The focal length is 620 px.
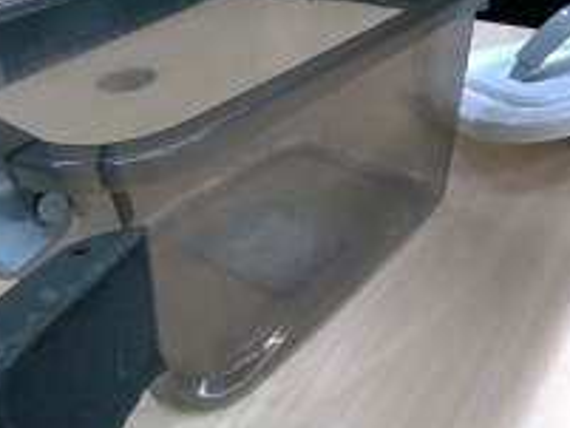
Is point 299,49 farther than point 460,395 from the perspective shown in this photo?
Yes

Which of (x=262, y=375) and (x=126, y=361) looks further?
(x=262, y=375)

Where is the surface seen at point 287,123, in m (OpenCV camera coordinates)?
(0.002, -0.030, 0.205)

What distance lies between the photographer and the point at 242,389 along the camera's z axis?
0.828 ft

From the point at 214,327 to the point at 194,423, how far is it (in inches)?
1.90

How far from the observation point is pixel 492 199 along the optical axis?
1.122 ft

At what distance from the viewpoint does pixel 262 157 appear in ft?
0.667

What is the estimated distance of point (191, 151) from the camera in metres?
0.166

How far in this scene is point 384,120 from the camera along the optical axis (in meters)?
0.253

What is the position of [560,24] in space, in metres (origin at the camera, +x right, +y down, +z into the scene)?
(0.185, -0.128, 0.391)

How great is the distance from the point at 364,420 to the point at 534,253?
130mm

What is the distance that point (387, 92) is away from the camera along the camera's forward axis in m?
0.245

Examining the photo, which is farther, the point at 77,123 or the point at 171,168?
the point at 77,123

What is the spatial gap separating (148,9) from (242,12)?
66mm

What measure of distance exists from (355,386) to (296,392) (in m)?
0.024

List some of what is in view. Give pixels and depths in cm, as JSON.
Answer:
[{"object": "grey handle", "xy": [565, 24], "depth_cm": 38.9}, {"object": "bin", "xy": [199, 157], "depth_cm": 16.7}]

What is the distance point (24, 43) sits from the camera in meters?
0.283

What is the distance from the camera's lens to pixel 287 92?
0.605ft
